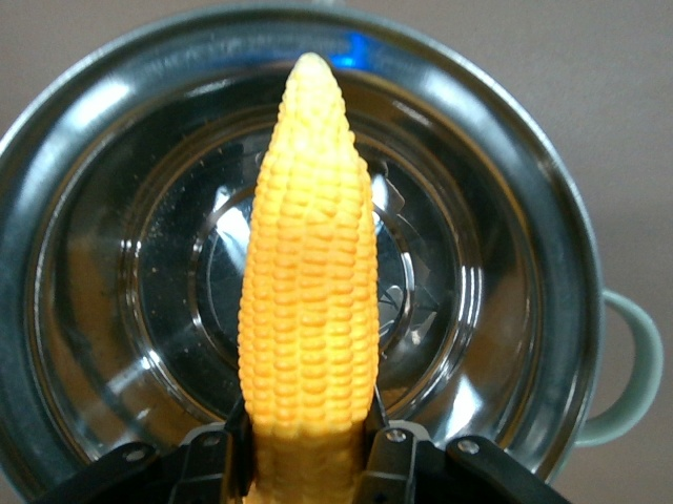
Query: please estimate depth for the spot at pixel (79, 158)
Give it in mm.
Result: 173
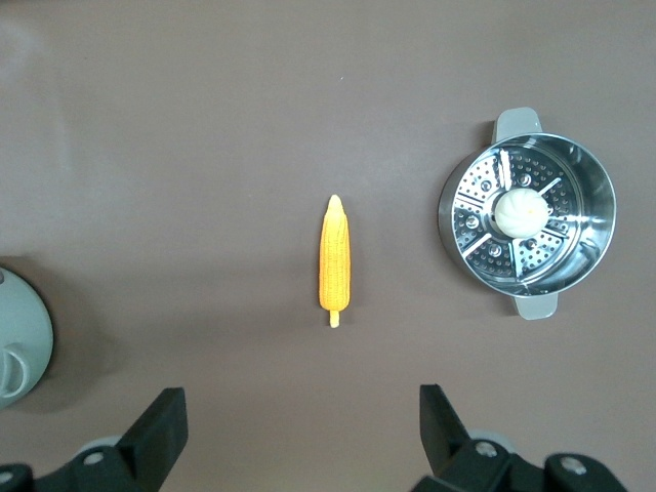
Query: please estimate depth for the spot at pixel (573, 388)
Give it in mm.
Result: 672
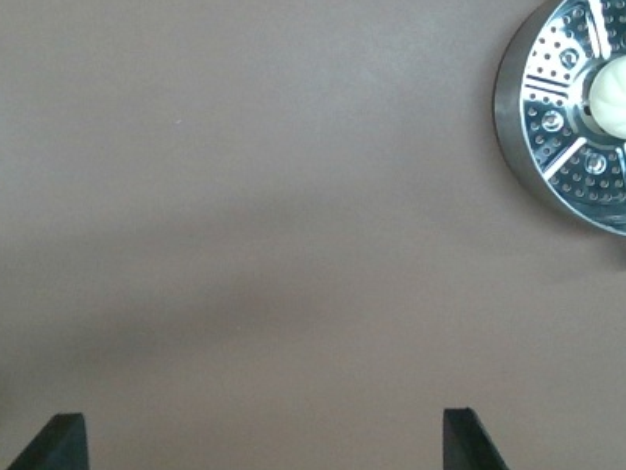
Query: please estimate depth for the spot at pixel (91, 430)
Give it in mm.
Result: 649
